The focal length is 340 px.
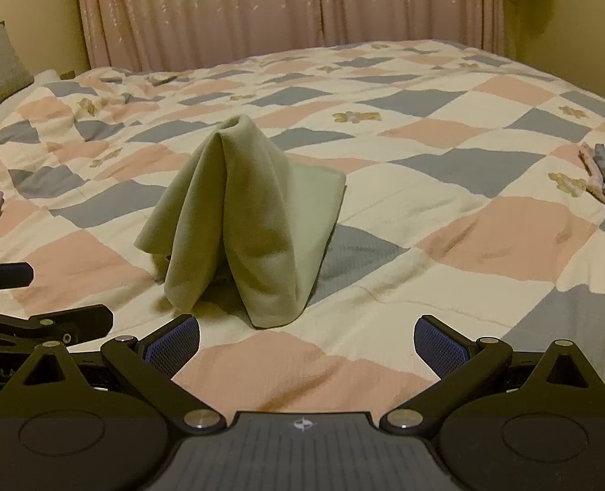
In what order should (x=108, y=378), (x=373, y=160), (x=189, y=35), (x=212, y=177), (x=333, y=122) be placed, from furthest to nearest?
(x=189, y=35) > (x=333, y=122) > (x=373, y=160) > (x=212, y=177) > (x=108, y=378)

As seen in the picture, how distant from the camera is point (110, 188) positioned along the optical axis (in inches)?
17.40

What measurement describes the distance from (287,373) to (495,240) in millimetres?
220

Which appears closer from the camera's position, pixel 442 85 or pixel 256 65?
pixel 442 85

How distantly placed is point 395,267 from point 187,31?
196.3cm

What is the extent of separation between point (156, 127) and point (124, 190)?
0.950 ft

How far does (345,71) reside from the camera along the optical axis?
946 millimetres

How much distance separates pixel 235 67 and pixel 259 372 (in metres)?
1.21

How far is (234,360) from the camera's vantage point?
0.22 m

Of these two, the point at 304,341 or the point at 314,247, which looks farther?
the point at 314,247

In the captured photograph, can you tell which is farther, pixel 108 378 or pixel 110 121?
pixel 110 121

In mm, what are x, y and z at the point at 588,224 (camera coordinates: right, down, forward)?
(309, -22, 274)

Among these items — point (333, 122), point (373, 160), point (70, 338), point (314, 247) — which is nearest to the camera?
point (70, 338)

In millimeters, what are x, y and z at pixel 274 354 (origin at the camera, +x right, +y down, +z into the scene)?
(-19, 72, 220)

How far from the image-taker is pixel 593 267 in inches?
8.96

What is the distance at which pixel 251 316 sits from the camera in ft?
0.82

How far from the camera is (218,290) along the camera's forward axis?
276 mm

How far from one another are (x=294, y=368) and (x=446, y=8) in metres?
2.17

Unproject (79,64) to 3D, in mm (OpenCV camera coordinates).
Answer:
(-1370, -1102, 1543)

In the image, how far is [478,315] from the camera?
0.723ft

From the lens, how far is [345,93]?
0.70 metres

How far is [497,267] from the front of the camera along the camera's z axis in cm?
25.8

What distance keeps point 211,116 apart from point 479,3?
1.90 metres
